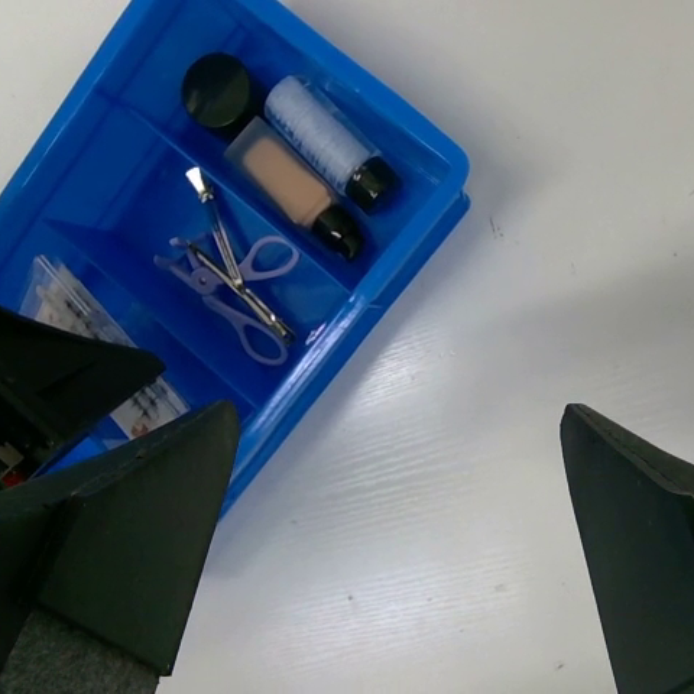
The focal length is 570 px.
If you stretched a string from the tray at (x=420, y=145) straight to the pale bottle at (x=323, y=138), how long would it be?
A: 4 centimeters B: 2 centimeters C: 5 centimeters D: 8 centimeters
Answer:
D
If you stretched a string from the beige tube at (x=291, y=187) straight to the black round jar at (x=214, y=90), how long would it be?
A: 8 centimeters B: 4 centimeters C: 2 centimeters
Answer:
A
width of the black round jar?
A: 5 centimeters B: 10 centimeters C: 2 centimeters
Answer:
A
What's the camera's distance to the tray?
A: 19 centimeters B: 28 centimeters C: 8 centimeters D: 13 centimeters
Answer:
B
